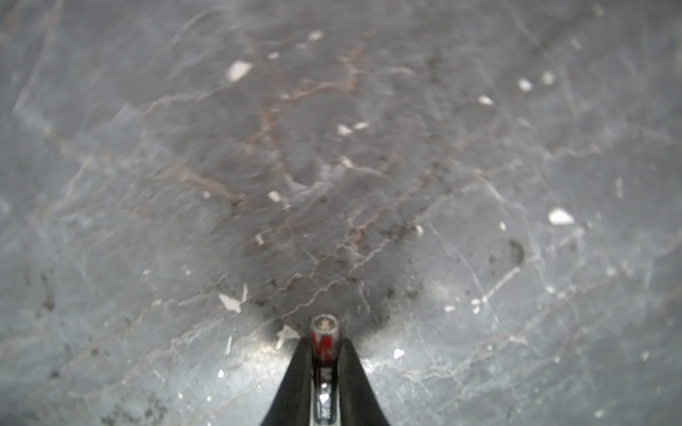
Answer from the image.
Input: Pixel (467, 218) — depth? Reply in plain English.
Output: I'd say 8.8 centimetres.
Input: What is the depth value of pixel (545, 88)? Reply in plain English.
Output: It's about 8.0 centimetres away.
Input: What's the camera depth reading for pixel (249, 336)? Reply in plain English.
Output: It's 9.5 centimetres away.
